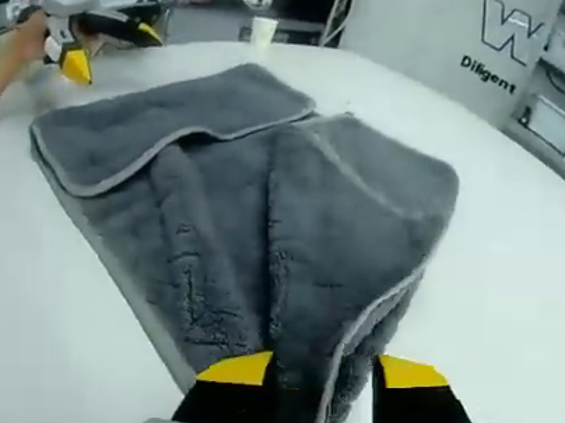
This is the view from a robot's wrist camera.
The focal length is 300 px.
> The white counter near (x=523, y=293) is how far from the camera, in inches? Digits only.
8.1
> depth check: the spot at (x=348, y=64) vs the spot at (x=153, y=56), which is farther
spot at (x=348, y=64)
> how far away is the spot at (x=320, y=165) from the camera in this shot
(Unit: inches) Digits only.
9.7
